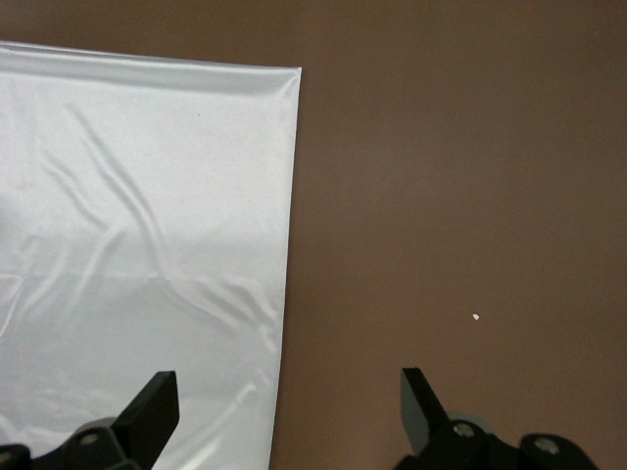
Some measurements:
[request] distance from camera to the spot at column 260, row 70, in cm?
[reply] Approx. 55.7 cm
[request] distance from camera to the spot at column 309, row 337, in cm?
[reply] Approx. 59.7 cm
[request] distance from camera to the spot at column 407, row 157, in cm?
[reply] Approx. 57.3 cm
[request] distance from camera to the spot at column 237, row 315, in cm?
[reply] Approx. 59.2 cm
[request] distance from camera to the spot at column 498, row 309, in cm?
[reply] Approx. 59.3 cm
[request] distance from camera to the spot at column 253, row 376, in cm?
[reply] Approx. 60.0 cm
